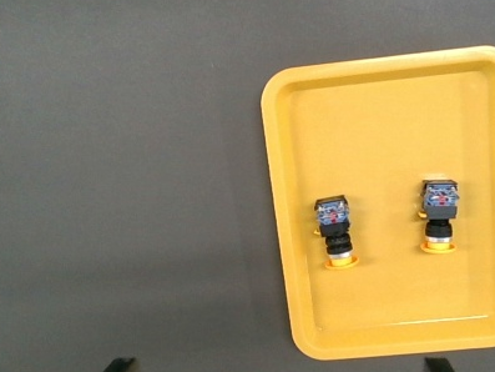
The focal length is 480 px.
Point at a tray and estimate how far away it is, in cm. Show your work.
Location: (363, 129)
Endpoints: (386, 58), (419, 352)
Span in the image = √((419 - 386)² + (352 - 58)²) = 296 px
Actual span ≈ 33.2 cm
Depth = focal length · actual span / span in the image = 480 · 33.2 / 296 = 53.8 cm
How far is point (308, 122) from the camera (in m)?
0.528
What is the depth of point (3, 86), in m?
0.543
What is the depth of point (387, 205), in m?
0.545
